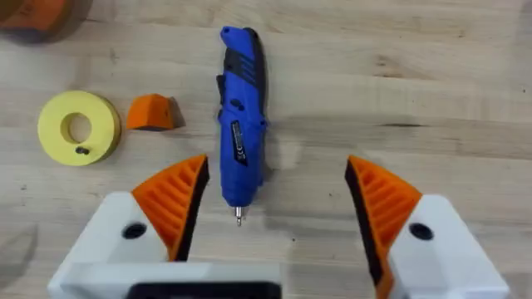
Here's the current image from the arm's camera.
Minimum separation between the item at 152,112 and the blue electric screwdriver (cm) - 5.4 cm
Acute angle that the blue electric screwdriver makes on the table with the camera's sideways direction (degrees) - 90 degrees
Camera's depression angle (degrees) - 88 degrees
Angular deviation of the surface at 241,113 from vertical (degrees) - 83 degrees
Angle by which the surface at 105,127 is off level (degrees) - 1 degree
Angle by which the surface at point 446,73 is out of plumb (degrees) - 90 degrees
